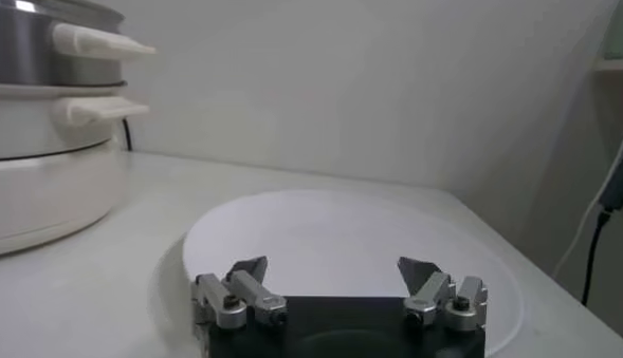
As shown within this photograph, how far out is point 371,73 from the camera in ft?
2.060

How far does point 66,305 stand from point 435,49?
63.1 centimetres

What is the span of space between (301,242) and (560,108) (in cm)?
58.4

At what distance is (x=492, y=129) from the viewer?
2.162ft

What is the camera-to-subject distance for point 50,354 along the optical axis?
21.9 cm

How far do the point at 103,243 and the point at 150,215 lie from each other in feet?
0.254

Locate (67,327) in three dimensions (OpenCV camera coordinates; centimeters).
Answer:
(-17.0, 10.4, 24.1)

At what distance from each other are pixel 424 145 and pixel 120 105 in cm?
52.1

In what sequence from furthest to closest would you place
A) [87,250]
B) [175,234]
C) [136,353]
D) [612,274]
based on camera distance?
[612,274], [175,234], [87,250], [136,353]

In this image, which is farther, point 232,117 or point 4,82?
point 232,117

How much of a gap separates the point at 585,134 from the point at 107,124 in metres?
0.807

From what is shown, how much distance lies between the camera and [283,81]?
2.080 ft

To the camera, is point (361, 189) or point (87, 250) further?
point (361, 189)

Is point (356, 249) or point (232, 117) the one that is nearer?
point (356, 249)

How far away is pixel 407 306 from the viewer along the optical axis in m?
0.147

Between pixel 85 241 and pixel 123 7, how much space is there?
1.490 ft

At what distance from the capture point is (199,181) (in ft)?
1.832

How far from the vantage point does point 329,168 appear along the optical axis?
26.79 inches

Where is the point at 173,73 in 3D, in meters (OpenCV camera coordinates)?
(-0.249, -0.192, 0.632)

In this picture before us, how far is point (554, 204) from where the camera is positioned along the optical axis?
706mm

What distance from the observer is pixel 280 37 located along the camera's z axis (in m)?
0.613

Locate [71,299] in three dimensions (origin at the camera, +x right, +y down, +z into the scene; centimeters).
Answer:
(-18.5, 9.3, 26.7)

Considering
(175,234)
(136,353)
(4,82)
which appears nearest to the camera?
(136,353)
